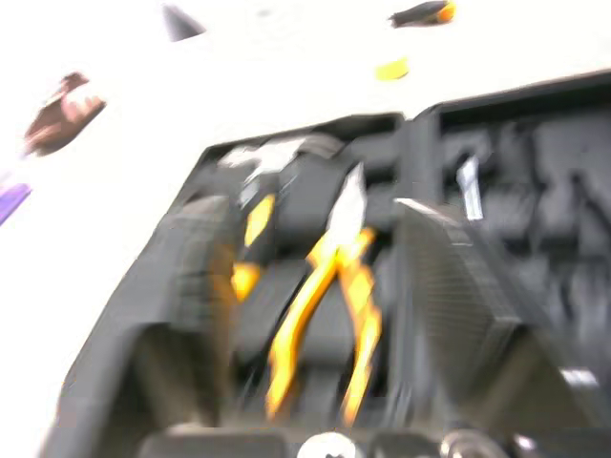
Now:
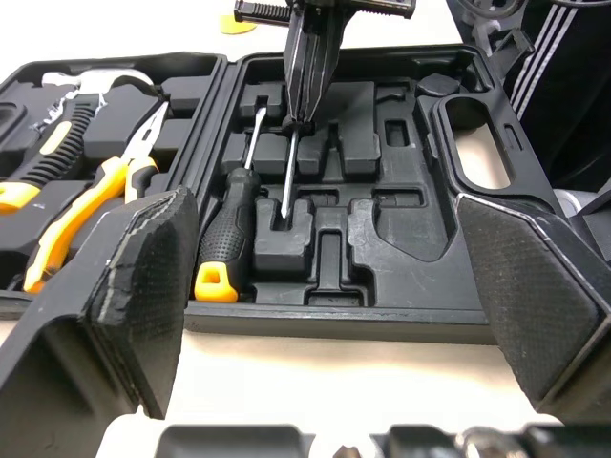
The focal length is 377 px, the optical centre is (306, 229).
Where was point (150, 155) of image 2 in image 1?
[364, 226]
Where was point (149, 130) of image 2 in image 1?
[351, 200]
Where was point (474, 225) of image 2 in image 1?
on the gripper
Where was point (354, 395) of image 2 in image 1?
out of view
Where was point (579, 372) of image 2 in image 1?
on the gripper
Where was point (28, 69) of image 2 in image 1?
[213, 150]
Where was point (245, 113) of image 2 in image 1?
[452, 168]
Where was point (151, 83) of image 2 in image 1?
[336, 148]
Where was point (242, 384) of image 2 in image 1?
out of view
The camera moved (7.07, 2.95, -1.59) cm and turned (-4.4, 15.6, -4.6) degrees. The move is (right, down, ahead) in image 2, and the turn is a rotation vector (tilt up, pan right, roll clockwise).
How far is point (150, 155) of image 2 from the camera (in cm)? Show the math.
Same point in image 1: (364, 226)
Lens distortion: small
With the camera's turn undone = (364, 226) rotated by (4.4, -15.6, 4.6) degrees = (262, 197)
Parallax in x = 262 - 150 = 112 px
Pixels from centre = 262 - 306 = -44 px
Depth = (focal length * move right - pixels from centre * move ahead) / parallax = (377 * 7.07 - (-44) * (-1.59)) / 112 = (2665.39 - 69.96) / 112 = 2595.43 / 112 = 23.2 cm
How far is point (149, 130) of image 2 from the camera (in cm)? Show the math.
Same point in image 1: (351, 200)
Lens distortion: small
With the camera's turn undone = (351, 200) rotated by (4.4, -15.6, 4.6) degrees = (251, 170)
Parallax in x = 251 - 149 = 102 px
Pixels from centre = 251 - 306 = -55 px
Depth = (focal length * move right - pixels from centre * move ahead) / parallax = (377 * 7.07 - (-55) * (-1.59)) / 102 = (2665.39 - 87.45) / 102 = 2577.94 / 102 = 25.3 cm
